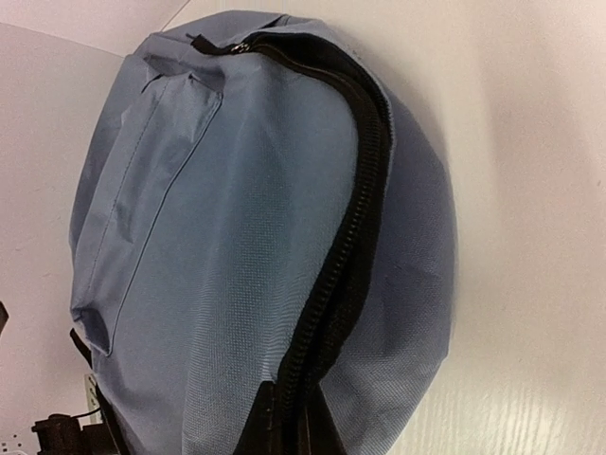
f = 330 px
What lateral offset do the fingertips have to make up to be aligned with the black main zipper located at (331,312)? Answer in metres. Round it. 0.01 metres right
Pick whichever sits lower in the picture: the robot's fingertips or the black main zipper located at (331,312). the robot's fingertips
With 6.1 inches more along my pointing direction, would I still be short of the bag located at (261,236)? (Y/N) N
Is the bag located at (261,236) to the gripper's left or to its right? left
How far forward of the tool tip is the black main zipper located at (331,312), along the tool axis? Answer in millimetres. 24 millimetres
